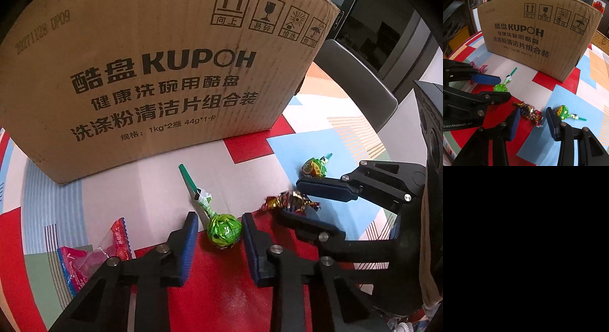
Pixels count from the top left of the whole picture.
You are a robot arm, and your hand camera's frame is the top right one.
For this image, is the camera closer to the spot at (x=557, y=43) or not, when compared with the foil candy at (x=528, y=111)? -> yes
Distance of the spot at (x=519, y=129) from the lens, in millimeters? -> It's about 112 millimeters away.
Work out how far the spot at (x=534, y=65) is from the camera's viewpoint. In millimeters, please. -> About 158 millimeters.
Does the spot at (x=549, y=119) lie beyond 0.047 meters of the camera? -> yes
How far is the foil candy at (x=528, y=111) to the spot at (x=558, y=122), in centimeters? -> Roughly 5.3 centimeters in a straight line.
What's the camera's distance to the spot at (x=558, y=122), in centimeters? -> 7.3 centimeters, roughly.
